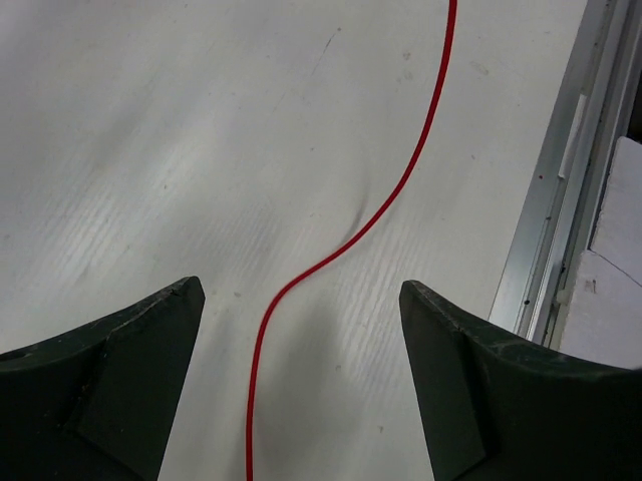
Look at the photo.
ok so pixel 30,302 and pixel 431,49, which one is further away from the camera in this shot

Pixel 431,49

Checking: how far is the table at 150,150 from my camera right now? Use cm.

22.3 cm

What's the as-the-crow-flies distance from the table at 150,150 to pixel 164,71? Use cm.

5.3 cm

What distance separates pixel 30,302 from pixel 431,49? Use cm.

28.4 cm

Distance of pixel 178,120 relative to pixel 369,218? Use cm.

12.6 cm

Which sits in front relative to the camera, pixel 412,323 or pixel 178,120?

Pixel 412,323

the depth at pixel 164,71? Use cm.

23.6 cm

